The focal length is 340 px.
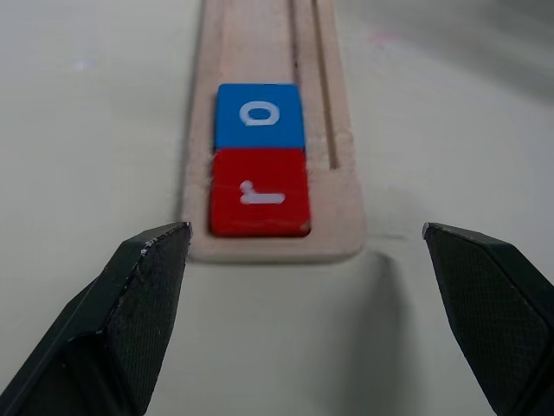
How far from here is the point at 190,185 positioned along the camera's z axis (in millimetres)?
113

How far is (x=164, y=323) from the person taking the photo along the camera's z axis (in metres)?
0.078

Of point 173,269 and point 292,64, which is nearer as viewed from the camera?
point 173,269

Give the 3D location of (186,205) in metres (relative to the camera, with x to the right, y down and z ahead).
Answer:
(-0.029, -0.001, 0.110)

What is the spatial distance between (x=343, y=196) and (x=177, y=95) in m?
0.072

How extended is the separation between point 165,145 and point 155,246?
0.179 feet

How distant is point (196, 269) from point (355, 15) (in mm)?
137

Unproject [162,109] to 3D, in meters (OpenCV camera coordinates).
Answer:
(-0.042, -0.037, 0.125)

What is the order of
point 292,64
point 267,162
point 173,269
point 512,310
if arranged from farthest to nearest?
point 292,64, point 267,162, point 173,269, point 512,310

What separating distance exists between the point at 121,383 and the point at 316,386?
0.051 meters

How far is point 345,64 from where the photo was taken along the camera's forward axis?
0.470 ft

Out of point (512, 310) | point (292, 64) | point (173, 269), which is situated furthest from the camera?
point (292, 64)

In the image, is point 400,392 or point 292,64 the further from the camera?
point 292,64

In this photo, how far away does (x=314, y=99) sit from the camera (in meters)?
0.133

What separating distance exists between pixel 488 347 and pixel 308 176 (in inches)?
2.76

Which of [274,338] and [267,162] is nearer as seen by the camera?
[274,338]

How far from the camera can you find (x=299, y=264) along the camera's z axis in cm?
10.5

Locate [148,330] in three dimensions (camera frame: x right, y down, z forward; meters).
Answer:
(-0.027, 0.025, 0.071)

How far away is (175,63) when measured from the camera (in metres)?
0.136

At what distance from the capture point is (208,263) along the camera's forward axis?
0.102 meters

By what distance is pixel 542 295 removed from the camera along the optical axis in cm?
6.1

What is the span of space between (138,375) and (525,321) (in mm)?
74

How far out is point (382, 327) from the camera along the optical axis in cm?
9.8
